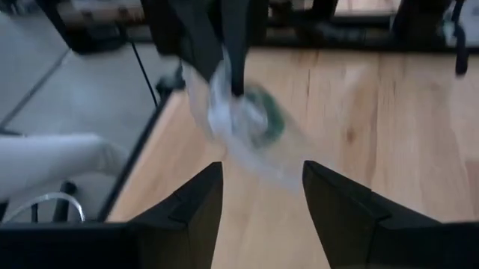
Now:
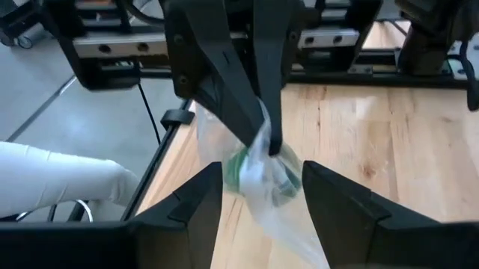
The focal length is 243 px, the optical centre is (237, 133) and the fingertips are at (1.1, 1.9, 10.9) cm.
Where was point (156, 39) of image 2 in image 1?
[133, 2]
